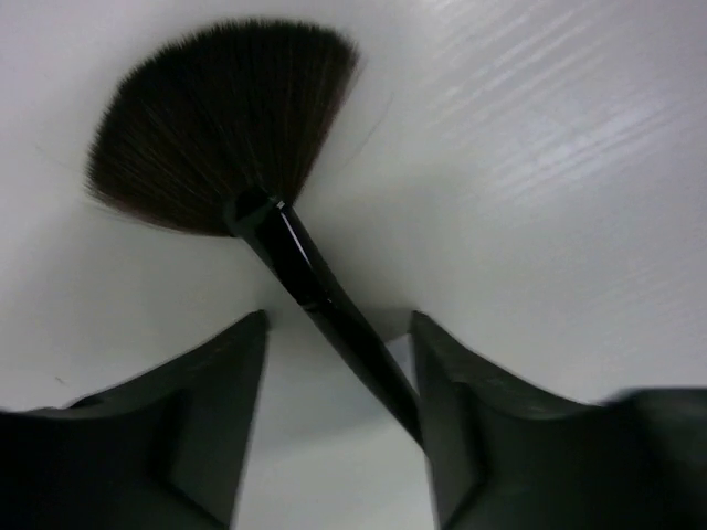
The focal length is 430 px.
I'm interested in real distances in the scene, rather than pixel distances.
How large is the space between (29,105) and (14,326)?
7.9cm

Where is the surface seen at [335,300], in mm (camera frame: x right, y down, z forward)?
(-7, 11, 137)

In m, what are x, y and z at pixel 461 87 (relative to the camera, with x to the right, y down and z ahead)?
(0.028, -0.048, 0.116)

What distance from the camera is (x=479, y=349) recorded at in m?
0.160

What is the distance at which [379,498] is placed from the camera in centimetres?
20.2

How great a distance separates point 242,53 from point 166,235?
59 mm

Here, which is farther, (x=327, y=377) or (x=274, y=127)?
(x=327, y=377)

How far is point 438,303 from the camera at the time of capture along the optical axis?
5.88 inches

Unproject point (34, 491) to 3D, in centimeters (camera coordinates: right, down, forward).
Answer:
(-3.6, 2.5, 4.8)

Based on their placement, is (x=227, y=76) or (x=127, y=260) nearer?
(x=227, y=76)

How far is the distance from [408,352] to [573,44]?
108 millimetres

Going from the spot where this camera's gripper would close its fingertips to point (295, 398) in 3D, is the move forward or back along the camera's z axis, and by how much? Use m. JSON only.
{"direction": "forward", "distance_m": 0.019}

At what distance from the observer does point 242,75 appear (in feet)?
0.355

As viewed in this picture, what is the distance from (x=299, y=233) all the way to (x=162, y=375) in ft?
0.183

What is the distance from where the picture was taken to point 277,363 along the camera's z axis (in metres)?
0.160

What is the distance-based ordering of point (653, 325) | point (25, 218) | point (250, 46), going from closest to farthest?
point (250, 46), point (25, 218), point (653, 325)

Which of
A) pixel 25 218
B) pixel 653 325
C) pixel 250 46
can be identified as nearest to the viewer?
pixel 250 46

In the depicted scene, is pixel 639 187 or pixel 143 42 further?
pixel 639 187

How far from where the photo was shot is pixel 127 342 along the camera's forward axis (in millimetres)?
153

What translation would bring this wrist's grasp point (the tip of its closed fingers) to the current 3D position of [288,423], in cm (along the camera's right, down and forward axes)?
(-2.1, 4.6, 2.6)

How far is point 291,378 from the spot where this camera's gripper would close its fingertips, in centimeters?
3.4

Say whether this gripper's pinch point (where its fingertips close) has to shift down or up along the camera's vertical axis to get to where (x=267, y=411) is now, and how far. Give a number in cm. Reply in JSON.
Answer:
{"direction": "down", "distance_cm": 4.0}

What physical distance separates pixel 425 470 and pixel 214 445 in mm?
127

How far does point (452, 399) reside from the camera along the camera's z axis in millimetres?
86

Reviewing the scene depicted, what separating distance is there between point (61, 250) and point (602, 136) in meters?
0.167

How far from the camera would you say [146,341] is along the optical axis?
0.503 ft

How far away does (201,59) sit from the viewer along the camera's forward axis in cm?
10.7
